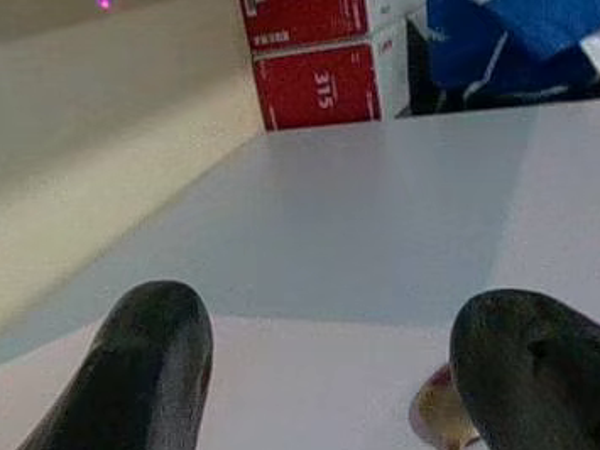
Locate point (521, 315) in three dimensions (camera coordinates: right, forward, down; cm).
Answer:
(2.9, 8.9, 1.2)

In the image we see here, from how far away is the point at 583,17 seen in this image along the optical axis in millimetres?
754

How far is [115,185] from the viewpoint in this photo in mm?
621

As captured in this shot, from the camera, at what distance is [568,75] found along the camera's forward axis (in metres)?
0.764

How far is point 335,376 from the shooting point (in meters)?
0.338

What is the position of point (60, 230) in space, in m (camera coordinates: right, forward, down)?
(-0.196, 0.556, 0.005)

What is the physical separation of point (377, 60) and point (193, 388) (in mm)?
739

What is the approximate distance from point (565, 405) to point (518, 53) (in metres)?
0.775

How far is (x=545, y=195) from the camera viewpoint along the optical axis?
19.53 inches

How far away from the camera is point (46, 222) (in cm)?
54.4

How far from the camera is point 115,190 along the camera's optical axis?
2.036ft

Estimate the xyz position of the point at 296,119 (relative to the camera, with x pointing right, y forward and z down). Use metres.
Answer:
(-0.005, 0.835, -0.125)

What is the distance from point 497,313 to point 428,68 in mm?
818

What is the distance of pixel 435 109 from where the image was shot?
0.867 metres

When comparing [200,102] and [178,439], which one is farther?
[200,102]

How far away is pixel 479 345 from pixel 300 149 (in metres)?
0.657

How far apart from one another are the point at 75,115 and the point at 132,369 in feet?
1.799

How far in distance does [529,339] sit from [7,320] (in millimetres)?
484

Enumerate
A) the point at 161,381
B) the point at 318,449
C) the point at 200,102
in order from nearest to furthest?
the point at 161,381, the point at 318,449, the point at 200,102

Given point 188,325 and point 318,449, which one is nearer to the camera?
point 188,325

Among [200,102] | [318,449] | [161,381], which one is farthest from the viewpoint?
[200,102]

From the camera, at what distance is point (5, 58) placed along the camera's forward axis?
1.707ft
